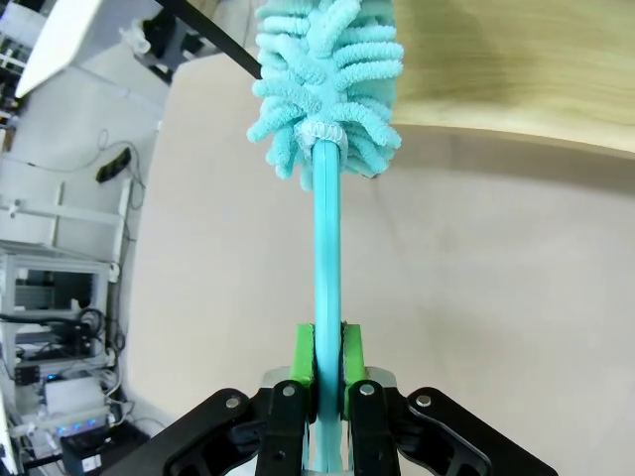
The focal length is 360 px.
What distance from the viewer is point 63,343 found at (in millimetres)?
1574

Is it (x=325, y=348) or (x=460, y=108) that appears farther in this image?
(x=460, y=108)

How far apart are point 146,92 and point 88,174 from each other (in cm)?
72.6

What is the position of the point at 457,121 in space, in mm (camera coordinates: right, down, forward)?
(92, -84, 224)

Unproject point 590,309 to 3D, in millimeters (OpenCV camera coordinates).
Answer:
(287, 70, 305)

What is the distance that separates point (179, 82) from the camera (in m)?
0.563

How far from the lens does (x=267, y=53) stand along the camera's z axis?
13.1 centimetres

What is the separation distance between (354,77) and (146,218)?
534 mm

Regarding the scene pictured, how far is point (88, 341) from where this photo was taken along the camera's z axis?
5.326 ft

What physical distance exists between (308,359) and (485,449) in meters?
0.067

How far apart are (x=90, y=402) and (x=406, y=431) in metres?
2.251

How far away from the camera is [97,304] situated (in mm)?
1664

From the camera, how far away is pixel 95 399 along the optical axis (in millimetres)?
1685

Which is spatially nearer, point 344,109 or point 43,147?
point 344,109

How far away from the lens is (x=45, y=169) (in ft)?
8.223

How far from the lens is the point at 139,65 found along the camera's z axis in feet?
6.621

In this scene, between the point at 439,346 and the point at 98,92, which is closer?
the point at 439,346
